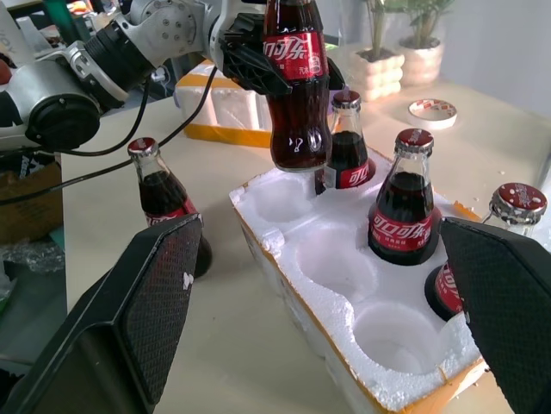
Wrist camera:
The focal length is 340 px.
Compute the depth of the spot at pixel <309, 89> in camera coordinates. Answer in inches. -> 10.6 in
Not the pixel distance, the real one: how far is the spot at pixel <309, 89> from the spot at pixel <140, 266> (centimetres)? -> 23.5 cm
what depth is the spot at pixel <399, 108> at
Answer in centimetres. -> 63.2 cm
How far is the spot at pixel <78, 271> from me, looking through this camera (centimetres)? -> 43.6 cm
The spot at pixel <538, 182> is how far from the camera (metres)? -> 0.437 m
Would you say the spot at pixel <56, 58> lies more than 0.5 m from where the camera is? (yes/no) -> no
